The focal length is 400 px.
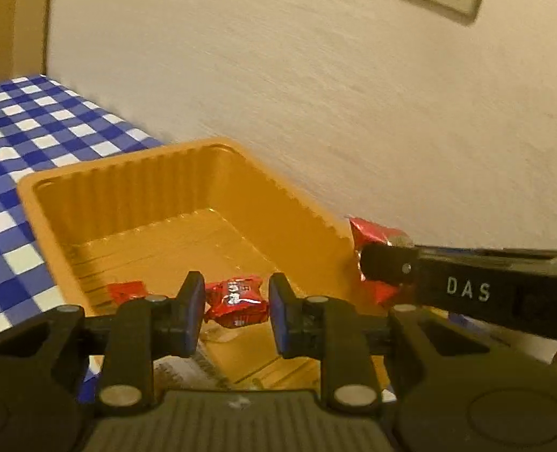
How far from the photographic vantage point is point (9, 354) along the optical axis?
69mm

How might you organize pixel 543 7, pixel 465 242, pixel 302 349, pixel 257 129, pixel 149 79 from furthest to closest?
pixel 149 79, pixel 257 129, pixel 465 242, pixel 543 7, pixel 302 349

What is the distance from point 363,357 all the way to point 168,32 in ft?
1.448

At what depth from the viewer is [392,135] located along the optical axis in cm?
33.5

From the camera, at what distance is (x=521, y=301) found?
11.3 centimetres

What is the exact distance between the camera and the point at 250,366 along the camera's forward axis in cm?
27.4

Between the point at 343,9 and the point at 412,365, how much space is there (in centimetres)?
31.6

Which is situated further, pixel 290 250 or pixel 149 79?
pixel 149 79

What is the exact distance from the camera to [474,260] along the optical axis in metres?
0.138

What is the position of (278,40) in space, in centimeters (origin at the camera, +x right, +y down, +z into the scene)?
(0.2, -17.5, 35.2)

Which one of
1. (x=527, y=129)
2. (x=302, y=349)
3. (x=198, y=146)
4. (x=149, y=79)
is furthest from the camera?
(x=149, y=79)

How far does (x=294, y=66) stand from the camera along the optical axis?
35.5cm

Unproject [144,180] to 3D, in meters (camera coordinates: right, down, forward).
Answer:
(-0.117, -0.039, 0.338)

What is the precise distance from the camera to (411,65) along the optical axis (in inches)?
11.81

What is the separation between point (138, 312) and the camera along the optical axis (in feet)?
0.302

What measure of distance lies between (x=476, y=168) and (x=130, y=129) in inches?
16.07

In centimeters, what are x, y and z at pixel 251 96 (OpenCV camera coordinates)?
(-2.7, -13.2, 39.3)

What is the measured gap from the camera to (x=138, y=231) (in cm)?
34.9

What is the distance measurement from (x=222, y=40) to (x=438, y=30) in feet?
0.723

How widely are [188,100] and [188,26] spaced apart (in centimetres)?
8.7

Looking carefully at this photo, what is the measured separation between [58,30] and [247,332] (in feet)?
1.829

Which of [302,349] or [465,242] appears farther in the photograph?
[465,242]

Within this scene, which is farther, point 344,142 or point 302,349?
point 344,142
